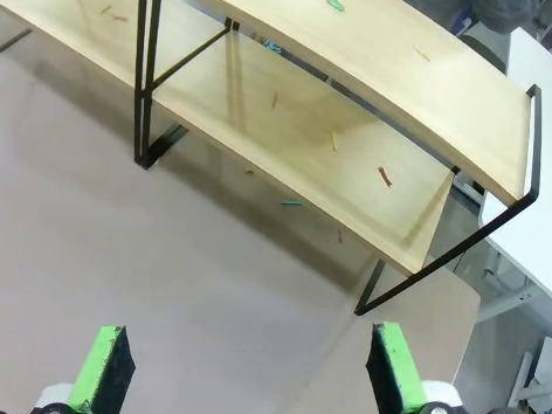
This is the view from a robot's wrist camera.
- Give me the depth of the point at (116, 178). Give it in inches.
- 24.1 in
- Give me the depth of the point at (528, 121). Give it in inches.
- 16.1 in
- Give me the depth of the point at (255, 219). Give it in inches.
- 25.5 in
